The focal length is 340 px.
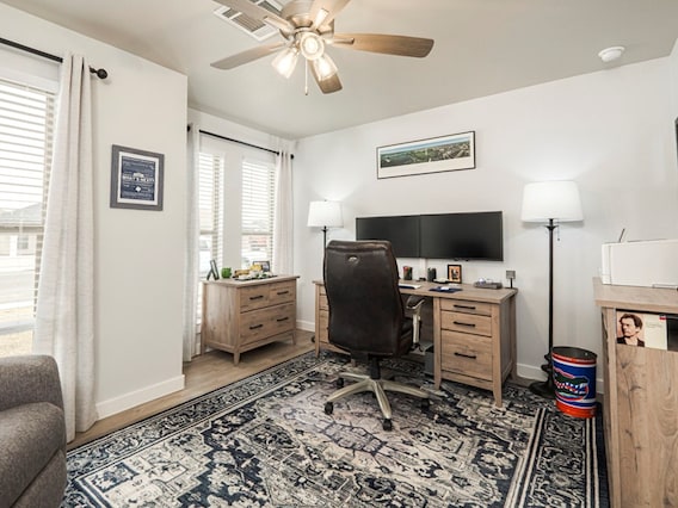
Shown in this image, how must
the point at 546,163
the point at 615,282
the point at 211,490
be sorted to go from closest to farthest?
the point at 211,490 < the point at 615,282 < the point at 546,163

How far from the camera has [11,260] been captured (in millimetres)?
1923

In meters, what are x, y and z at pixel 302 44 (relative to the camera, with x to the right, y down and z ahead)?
(-0.18, -1.05, 1.68)

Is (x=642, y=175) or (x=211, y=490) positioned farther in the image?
(x=642, y=175)

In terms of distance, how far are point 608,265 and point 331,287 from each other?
5.24ft

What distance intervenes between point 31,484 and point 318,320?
2.42m

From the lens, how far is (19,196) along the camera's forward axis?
76.0 inches

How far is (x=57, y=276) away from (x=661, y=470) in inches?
118

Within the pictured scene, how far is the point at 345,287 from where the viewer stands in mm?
2147

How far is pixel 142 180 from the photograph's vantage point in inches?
93.2

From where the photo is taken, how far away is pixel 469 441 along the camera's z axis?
1.95m

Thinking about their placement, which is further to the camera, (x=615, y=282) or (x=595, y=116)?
(x=595, y=116)

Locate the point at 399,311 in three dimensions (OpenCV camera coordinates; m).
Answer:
(0.37, 0.36, 2.07)

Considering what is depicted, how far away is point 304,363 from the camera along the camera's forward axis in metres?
3.17

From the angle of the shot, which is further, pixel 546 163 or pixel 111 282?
pixel 546 163

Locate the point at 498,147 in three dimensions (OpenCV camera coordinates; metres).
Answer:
(1.41, -0.95, 3.00)

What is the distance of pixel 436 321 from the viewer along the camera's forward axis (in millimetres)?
2639

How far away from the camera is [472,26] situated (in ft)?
6.72

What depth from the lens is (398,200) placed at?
140 inches

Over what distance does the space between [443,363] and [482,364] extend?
0.95ft

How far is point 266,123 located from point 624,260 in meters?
3.38

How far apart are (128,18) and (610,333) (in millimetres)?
2935

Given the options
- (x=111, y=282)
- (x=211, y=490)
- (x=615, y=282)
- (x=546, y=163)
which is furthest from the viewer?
(x=546, y=163)
